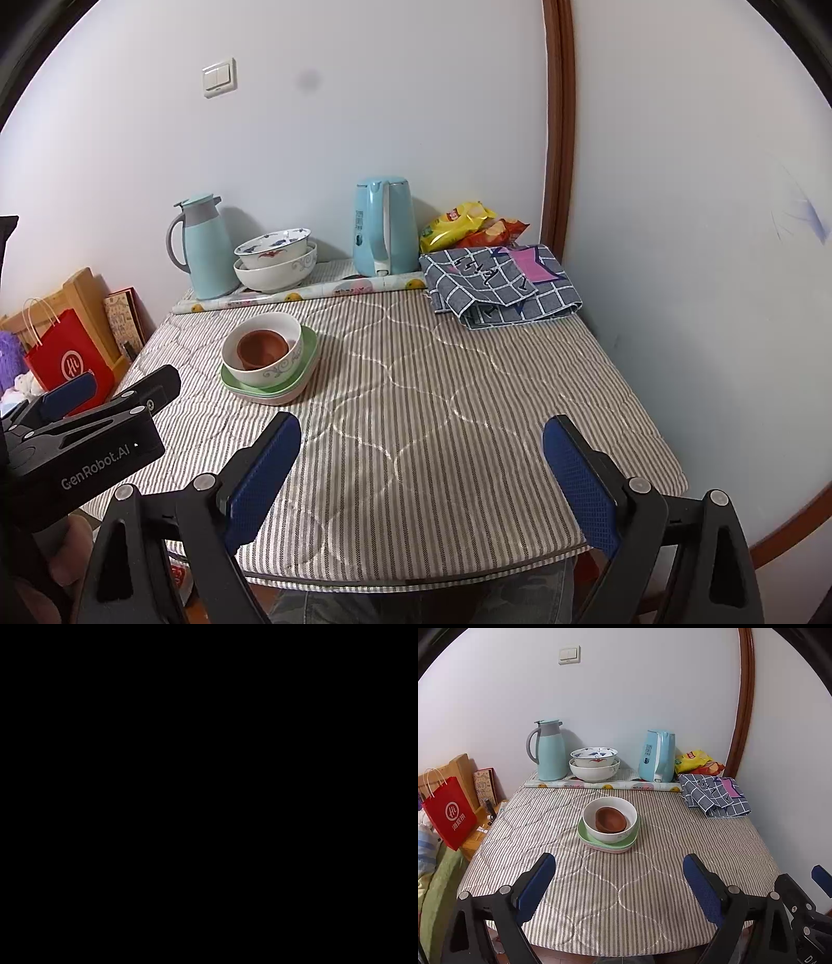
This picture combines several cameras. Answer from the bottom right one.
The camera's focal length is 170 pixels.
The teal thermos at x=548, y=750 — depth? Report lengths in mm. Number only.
557
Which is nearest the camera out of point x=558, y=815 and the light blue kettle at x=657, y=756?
point x=558, y=815
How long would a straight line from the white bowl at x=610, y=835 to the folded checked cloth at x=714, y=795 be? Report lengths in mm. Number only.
428
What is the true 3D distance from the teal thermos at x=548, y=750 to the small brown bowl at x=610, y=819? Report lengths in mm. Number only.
384
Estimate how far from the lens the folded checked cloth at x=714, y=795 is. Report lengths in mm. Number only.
546
